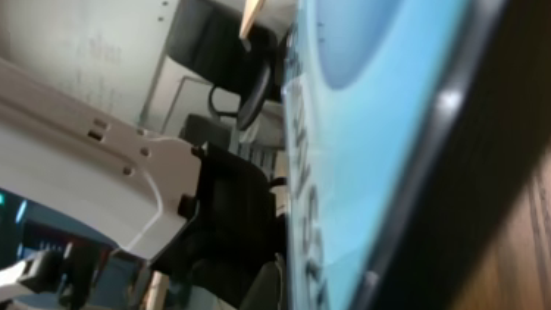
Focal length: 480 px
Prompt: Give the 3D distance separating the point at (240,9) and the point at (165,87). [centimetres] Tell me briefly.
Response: distance from the point at (240,9) to the point at (165,87) is roughly 77.2 centimetres

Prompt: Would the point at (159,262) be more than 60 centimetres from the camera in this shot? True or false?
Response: False

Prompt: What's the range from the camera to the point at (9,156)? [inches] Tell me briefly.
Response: In this image, the depth of the point at (9,156) is roughly 10.3 inches.

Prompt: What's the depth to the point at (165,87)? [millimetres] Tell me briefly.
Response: The camera sees the point at (165,87) at a depth of 2957 millimetres.

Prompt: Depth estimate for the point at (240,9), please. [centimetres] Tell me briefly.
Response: The point at (240,9) appears at a camera distance of 247.2 centimetres.

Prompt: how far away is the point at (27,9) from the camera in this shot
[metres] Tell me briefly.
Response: The point at (27,9) sits 2.657 metres from the camera.

